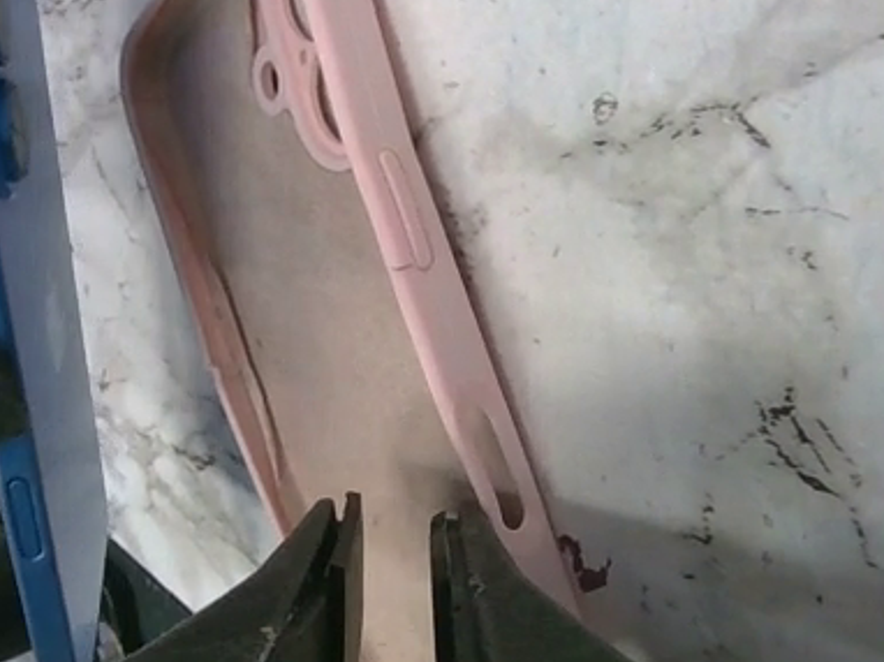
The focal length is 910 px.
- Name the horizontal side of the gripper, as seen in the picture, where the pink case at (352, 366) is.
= left
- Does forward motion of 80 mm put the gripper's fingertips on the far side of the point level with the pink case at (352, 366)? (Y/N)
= Y
